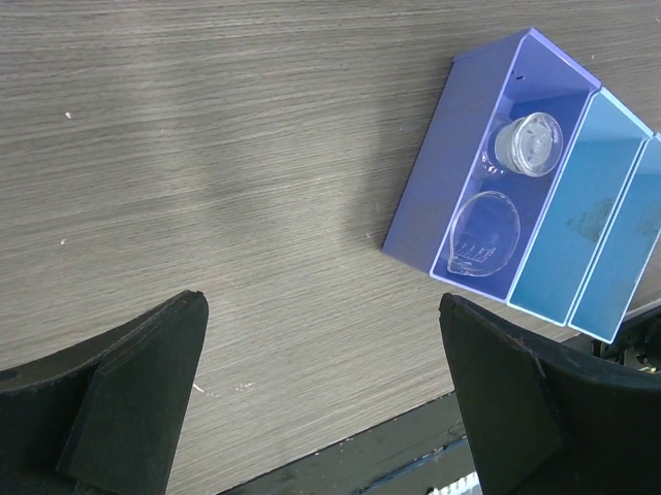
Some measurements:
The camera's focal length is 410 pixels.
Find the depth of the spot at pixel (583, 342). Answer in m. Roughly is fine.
0.46 meters
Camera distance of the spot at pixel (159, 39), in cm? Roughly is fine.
24 centimeters
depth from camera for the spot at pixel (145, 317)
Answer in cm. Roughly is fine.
11 centimeters
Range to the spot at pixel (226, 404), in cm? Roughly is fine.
30 centimeters
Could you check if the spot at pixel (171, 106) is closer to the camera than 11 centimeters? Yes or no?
No
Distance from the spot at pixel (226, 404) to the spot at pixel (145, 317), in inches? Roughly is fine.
8 inches
